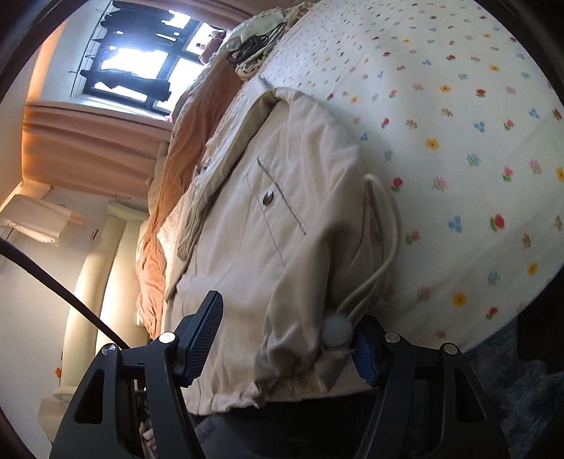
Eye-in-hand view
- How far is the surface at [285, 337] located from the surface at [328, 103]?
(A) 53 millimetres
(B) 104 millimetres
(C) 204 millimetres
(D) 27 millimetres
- (C)
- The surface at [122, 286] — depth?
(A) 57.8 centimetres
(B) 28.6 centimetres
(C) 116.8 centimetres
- (C)
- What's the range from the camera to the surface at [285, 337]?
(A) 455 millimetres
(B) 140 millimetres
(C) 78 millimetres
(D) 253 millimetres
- (C)
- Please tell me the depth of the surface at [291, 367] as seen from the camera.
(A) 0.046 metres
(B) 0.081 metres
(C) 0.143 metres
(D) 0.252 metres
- (B)
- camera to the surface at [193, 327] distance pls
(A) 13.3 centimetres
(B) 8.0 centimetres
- (B)
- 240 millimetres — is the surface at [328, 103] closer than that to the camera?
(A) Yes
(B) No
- (A)
